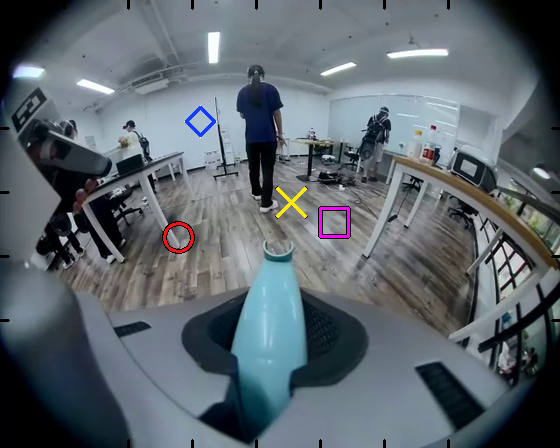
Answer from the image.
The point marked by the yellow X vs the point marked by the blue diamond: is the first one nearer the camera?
yes

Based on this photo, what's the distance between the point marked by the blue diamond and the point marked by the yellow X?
Looks like 4.22 meters.

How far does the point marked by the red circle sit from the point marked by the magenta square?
About 1.65 meters.

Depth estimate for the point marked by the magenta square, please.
1.34 meters.

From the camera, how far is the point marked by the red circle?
It's about 1.19 meters away.

